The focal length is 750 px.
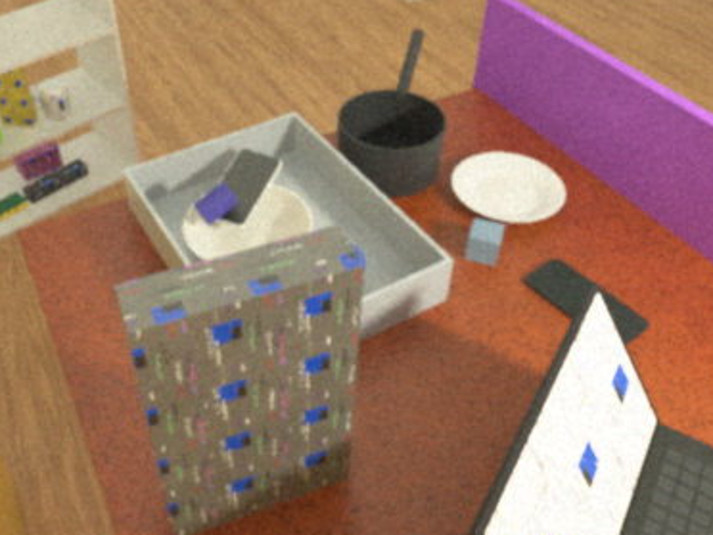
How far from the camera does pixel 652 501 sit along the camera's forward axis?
2.745ft

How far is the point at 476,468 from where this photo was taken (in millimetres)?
862

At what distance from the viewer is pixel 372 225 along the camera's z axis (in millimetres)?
1117

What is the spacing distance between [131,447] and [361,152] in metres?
0.541

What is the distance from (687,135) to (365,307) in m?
0.515

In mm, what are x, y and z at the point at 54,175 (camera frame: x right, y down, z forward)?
(-874, -265, 2071)

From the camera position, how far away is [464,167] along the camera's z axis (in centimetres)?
121.1

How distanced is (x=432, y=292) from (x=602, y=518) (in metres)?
0.334

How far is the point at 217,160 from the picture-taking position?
116.7cm

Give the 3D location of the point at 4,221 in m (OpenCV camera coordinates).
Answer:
(-0.976, -0.125, 1.982)

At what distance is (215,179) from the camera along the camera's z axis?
1.188 m

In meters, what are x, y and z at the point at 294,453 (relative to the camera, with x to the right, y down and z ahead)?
(-0.063, 0.183, 0.759)

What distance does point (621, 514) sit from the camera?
0.811m

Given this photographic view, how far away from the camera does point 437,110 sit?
1.198m

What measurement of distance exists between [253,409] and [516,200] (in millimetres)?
650

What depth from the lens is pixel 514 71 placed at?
4.314 feet
